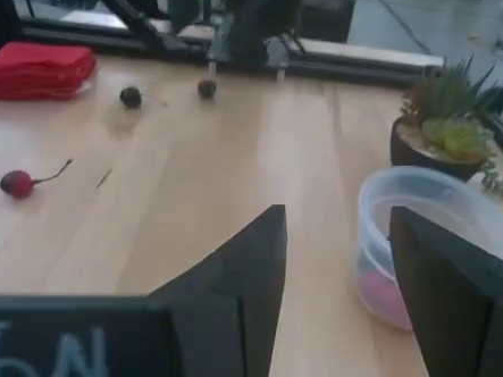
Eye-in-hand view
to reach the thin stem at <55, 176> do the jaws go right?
no
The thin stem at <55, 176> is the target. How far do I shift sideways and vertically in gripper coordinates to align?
24.0 cm to the left and 6.7 cm down
